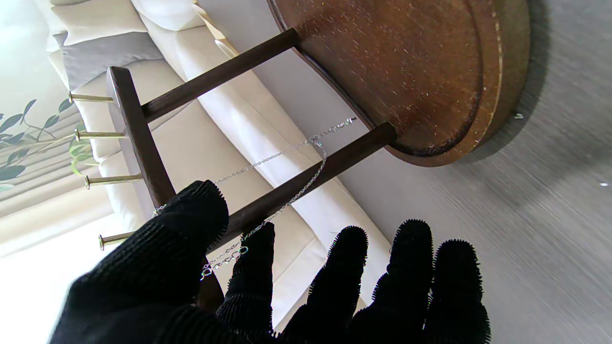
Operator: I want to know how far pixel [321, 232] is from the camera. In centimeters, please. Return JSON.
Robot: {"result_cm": 33.4}
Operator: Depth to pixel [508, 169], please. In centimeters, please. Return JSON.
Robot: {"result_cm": 11.9}
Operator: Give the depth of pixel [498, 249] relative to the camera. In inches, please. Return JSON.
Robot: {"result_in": 6.0}
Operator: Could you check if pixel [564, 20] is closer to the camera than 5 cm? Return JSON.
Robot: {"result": false}
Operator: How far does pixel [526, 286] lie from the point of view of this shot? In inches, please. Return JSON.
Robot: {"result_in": 5.8}
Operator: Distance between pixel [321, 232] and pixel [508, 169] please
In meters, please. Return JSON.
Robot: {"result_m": 0.236}
